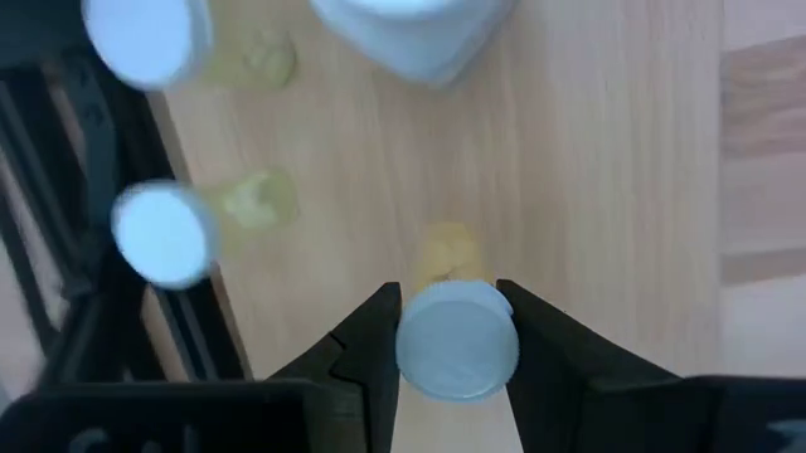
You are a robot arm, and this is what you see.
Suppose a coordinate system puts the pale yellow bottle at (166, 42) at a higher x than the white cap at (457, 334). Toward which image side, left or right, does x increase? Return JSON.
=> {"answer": "left"}
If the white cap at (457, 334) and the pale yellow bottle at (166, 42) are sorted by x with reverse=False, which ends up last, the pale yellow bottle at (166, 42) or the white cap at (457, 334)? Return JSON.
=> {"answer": "the white cap"}
